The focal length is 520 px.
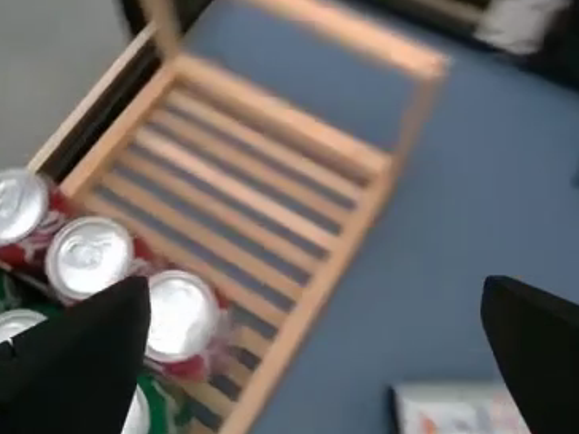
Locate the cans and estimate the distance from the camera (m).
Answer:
(58, 263), 0.317 m

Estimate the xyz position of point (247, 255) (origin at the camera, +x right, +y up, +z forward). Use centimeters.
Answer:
(-3.7, -3.3, 44.6)

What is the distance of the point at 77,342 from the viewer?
0.07 metres

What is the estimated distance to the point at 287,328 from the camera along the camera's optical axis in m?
0.41

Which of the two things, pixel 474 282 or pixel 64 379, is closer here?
pixel 64 379

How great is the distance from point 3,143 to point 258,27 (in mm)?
1145

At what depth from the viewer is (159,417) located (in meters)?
0.29

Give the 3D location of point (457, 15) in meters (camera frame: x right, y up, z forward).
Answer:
(0.182, 0.219, 0.562)

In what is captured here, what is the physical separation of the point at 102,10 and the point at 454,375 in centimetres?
160.7

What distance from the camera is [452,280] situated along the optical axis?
1.470 ft

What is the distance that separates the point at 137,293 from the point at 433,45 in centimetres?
52.7

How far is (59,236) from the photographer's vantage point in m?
0.32

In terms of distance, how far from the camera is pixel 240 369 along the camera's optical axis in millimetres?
409

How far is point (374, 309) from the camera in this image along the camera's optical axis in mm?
437

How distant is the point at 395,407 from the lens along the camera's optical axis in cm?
38.7

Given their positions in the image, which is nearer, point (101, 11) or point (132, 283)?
point (132, 283)

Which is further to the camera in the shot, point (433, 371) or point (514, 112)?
point (514, 112)

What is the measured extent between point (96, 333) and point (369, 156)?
399mm
